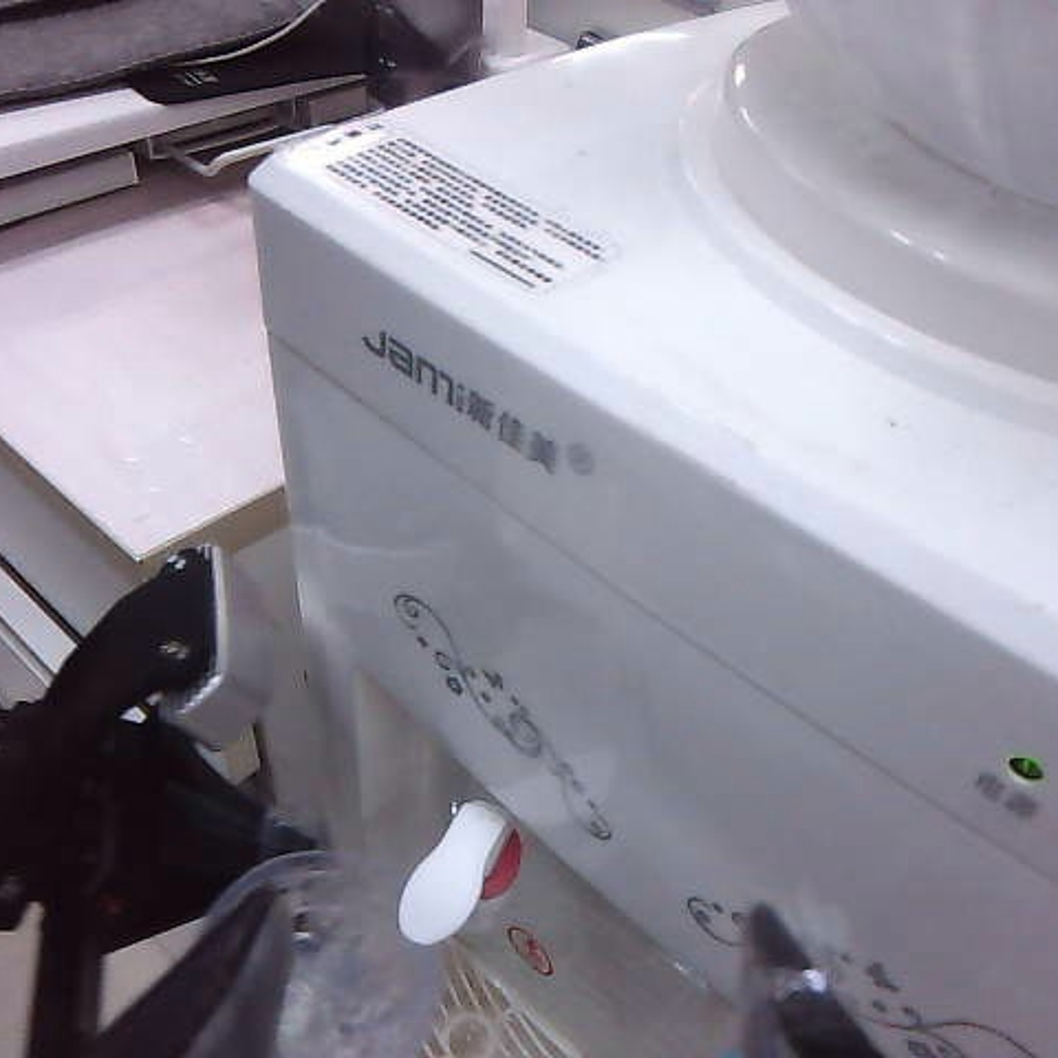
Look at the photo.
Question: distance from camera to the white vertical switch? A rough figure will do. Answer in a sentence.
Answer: The white vertical switch sits 28 centimetres from the camera.

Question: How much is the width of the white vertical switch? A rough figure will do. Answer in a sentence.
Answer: The width of the white vertical switch is 2 centimetres.

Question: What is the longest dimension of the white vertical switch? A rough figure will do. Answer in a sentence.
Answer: At full length, the white vertical switch measures close to 4 centimetres.

